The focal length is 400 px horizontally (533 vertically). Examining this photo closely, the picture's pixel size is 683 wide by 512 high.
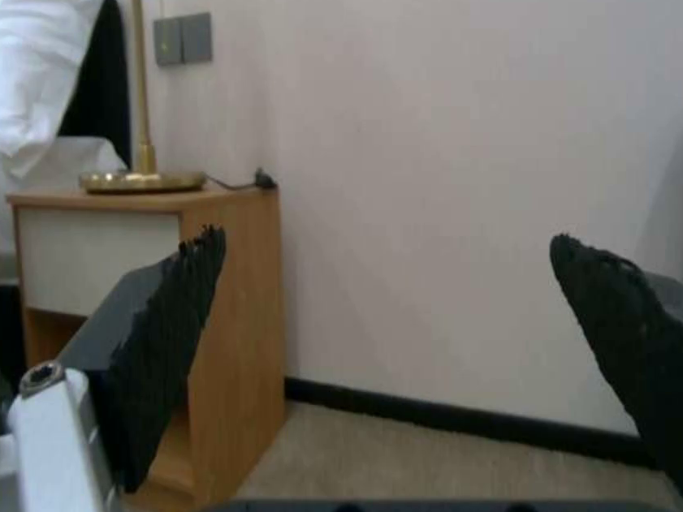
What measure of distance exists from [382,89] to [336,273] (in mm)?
347

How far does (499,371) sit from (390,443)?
277mm

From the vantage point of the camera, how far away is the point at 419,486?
79.8 centimetres

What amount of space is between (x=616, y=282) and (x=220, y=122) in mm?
1068

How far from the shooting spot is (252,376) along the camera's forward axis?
842mm

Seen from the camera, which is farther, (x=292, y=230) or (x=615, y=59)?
(x=292, y=230)

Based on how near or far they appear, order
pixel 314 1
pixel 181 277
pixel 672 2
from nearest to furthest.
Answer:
pixel 181 277, pixel 672 2, pixel 314 1

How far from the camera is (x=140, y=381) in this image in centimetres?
7.9

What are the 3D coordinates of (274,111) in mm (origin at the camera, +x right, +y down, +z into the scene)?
(-168, -275, 998)

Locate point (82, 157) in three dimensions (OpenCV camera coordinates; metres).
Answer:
(-0.653, -0.189, 1.009)

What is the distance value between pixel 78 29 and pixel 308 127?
62.6 centimetres

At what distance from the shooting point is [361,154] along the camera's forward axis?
937 millimetres

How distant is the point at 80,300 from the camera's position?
28.38 inches

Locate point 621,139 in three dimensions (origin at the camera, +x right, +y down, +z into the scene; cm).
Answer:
(55.4, -17.3, 75.7)

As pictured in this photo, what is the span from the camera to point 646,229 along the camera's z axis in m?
0.760

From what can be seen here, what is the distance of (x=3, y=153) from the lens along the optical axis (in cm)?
81.7

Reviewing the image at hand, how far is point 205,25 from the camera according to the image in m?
1.031

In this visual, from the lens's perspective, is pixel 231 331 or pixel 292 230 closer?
pixel 231 331

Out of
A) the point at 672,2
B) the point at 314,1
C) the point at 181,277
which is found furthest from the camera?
the point at 314,1

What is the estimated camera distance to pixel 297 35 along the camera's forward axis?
3.141 ft

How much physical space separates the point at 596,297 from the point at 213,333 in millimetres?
688

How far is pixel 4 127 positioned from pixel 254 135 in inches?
20.29
